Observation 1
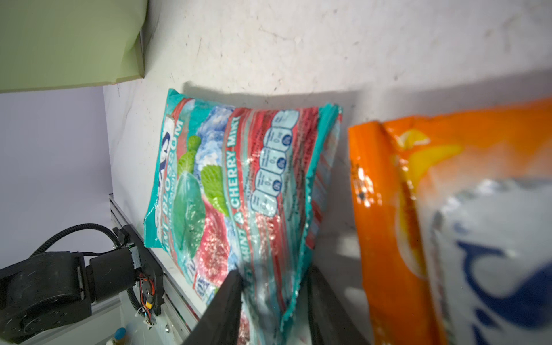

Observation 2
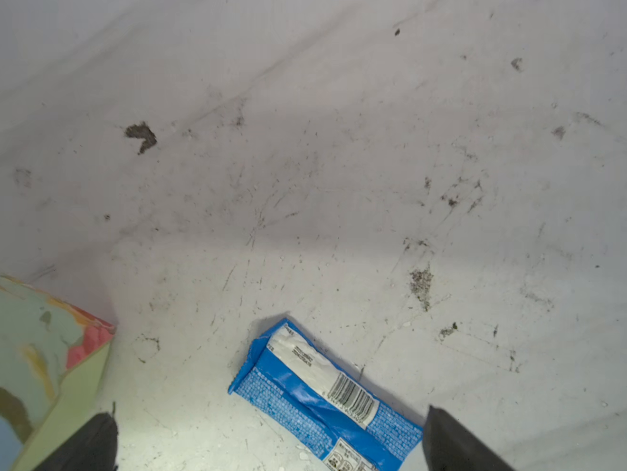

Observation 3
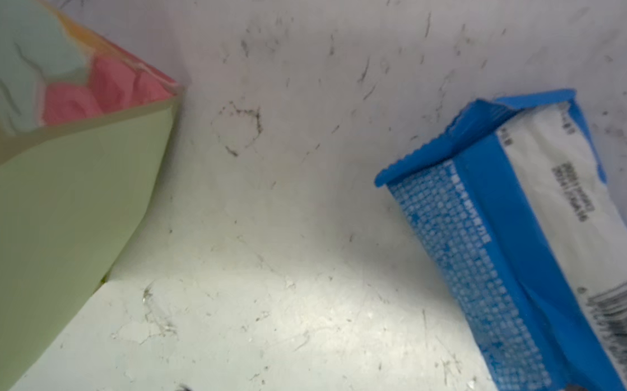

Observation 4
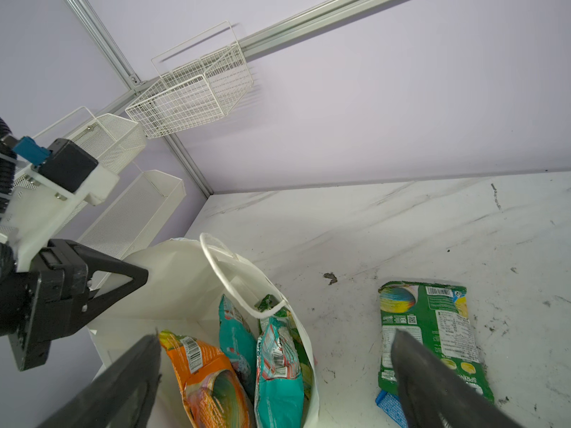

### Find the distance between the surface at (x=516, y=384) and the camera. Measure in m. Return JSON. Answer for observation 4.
{"value_m": 0.339}

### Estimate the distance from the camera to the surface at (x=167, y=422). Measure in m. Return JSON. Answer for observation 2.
{"value_m": 0.227}

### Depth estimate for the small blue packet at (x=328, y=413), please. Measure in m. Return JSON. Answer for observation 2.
{"value_m": 0.215}

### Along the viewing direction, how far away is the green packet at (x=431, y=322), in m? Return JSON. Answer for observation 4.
{"value_m": 0.382}

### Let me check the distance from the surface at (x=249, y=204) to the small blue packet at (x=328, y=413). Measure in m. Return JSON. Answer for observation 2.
{"value_m": 0.153}

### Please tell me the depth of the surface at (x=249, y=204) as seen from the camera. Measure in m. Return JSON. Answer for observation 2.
{"value_m": 0.254}

